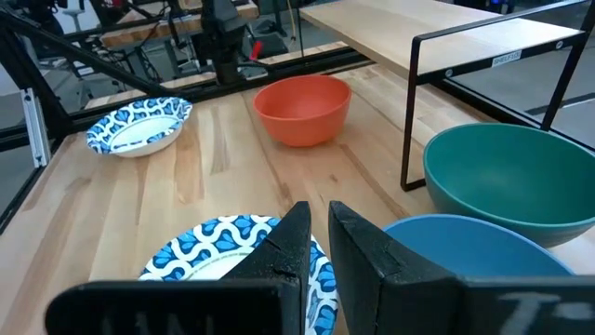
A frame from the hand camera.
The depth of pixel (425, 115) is 49.3 centimetres.
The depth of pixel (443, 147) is 32.2 centimetres.
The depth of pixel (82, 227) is 39.5 centimetres.
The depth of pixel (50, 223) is 41.0 centimetres.
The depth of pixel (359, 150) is 44.2 centimetres.
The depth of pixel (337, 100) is 48.4 centimetres.
